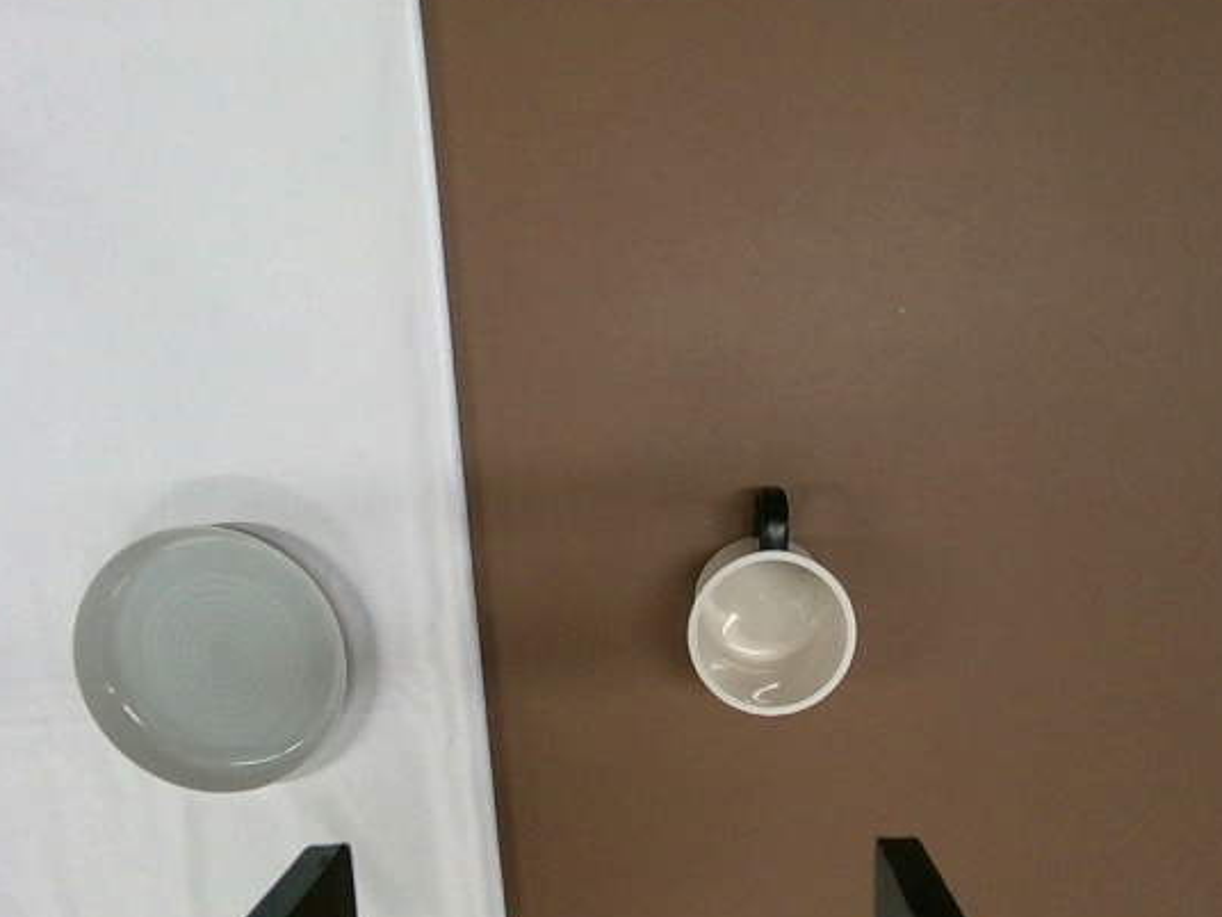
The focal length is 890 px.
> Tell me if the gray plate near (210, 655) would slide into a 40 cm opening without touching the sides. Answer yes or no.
yes
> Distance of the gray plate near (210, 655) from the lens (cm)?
59.6 cm
